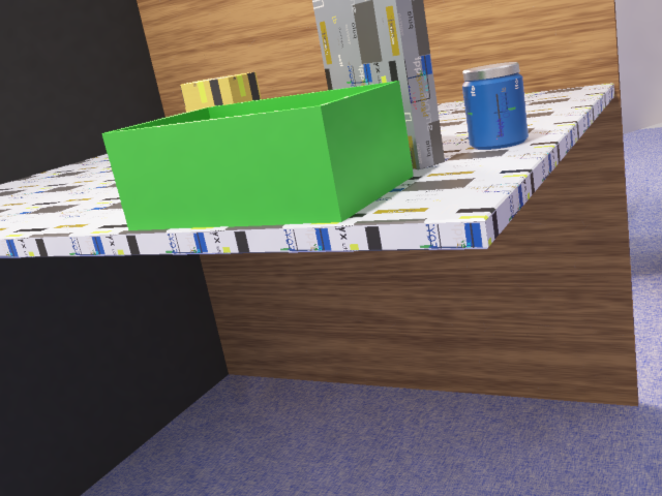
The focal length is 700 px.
Measure the straight-line distance from pixel 250,271 to the jar at 494,105. Answer in m. Answer in a sentence.
Measured in 3D, the distance from pixel 250,271 to the jar at 494,105 is 1.28 metres.
Is the jar at 494,105 nearer the camera than pixel 250,271, or is it the reverse? Answer in a sentence.
Of the jar at 494,105 and pixel 250,271, the one in front from the camera's view is the jar at 494,105.
Measure pixel 243,257 to pixel 311,43, straight line. Answer in m. Answer in a sentence.
From pixel 243,257 to pixel 311,43 it is 0.67 metres.
Can you estimate how far pixel 351,43 is from pixel 546,361? Answer in m. Answer in a sentence.
Between pixel 546,361 and pixel 351,43, the distance is 1.10 metres.
is pixel 389,305 closer than 1 metre to the camera
Reply YES or NO.
NO.
which of pixel 243,257 and pixel 546,361 does the camera see from farther away
Answer in a sentence.
Of pixel 243,257 and pixel 546,361, the camera is farther from pixel 243,257.
